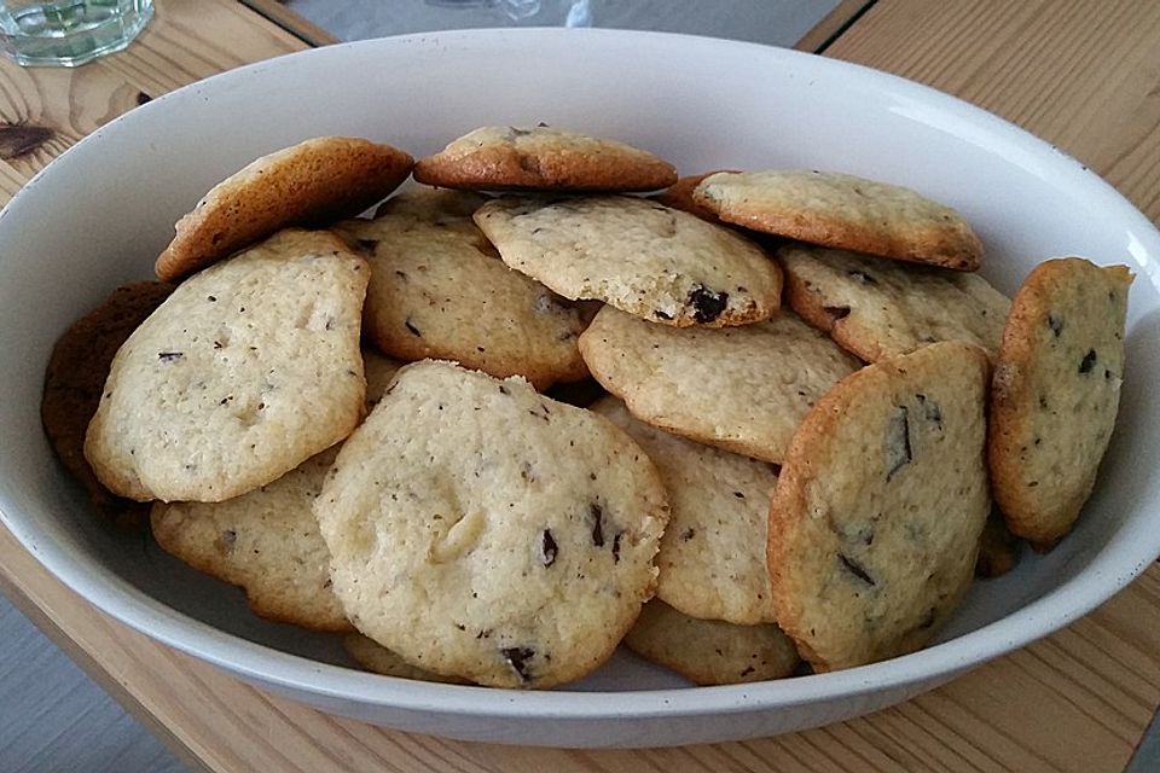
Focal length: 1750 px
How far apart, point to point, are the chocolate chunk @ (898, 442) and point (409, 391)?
Roughly 0.109 meters

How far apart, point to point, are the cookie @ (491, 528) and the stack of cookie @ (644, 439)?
Roughly 0.050 meters

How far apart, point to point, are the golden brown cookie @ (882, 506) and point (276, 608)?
Roughly 0.134 meters

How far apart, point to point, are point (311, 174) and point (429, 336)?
Roughly 0.047 meters

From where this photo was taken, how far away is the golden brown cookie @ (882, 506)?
Roughly 0.369 meters

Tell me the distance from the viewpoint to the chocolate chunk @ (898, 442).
Roughly 0.369 meters

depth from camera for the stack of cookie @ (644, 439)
Roughly 0.405 meters

